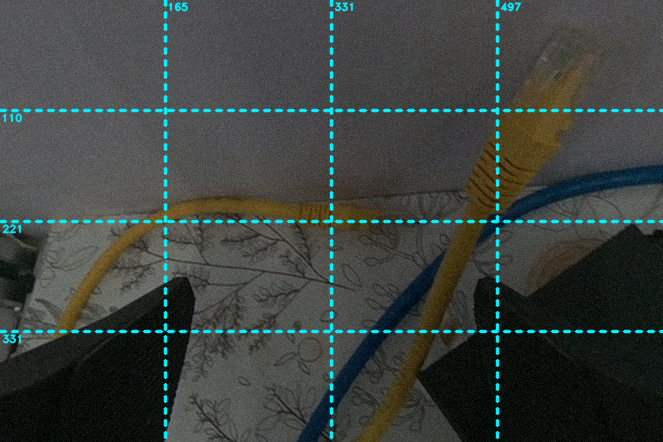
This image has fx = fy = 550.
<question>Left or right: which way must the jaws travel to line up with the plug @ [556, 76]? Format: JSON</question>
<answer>{"answer": "right"}</answer>
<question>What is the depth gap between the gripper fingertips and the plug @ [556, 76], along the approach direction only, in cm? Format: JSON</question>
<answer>{"answer_cm": 1.4}</answer>
